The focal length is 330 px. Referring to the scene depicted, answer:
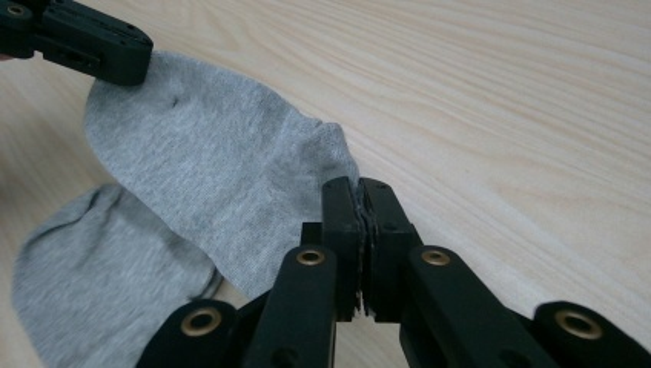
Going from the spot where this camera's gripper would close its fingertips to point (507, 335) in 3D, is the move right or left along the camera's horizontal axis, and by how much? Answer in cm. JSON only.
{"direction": "right", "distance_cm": 1.8}

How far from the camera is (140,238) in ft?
0.583

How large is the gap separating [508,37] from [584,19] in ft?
0.167

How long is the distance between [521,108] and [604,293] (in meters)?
0.103

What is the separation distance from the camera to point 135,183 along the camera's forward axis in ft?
0.547

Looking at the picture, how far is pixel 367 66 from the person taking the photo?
0.222 meters

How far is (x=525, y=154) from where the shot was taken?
0.174m

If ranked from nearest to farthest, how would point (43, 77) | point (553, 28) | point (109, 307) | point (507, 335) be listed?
point (507, 335)
point (109, 307)
point (553, 28)
point (43, 77)

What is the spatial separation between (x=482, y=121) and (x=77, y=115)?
27.1 centimetres

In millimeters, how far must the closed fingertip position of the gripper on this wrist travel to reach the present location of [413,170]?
77

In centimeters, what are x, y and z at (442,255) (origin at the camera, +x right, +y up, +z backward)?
(2.5, -1.5, -7.0)

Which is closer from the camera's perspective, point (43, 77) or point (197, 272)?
point (197, 272)

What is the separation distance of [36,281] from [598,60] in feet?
1.115

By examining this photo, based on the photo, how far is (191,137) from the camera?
0.170m

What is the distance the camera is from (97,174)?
8.15 inches

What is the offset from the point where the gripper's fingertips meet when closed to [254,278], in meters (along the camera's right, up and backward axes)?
(-0.037, -0.032, -0.022)

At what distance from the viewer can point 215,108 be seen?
16.7 cm

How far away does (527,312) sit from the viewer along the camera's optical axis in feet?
0.452

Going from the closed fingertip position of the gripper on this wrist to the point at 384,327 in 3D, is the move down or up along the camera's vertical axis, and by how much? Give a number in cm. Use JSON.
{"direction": "down", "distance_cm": 5.5}

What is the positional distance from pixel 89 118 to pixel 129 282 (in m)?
0.084

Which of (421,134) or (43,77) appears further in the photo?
(43,77)

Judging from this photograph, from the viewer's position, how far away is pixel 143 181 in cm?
16.7

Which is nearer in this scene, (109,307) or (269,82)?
(109,307)

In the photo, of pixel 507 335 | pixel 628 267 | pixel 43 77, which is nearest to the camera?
pixel 507 335

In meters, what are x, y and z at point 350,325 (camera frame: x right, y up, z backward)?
(0.011, -0.061, -0.144)

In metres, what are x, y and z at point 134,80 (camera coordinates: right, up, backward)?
(-0.091, 0.049, -0.159)

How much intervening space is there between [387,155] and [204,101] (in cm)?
10.0
